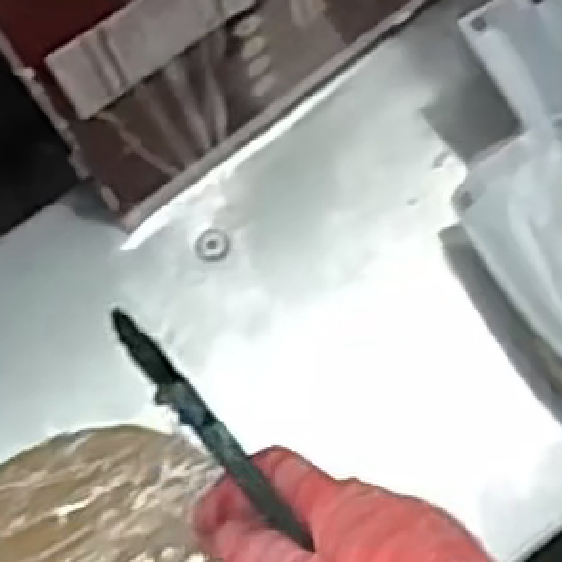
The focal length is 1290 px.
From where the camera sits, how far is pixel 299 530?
1.380ft

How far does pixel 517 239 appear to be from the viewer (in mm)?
513

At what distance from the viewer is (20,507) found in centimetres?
52.5

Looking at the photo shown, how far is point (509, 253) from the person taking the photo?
20.25 inches

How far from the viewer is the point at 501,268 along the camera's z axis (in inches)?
20.31

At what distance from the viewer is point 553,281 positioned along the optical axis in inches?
19.88

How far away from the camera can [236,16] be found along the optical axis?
0.495 meters

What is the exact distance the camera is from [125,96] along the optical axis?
19.33 inches
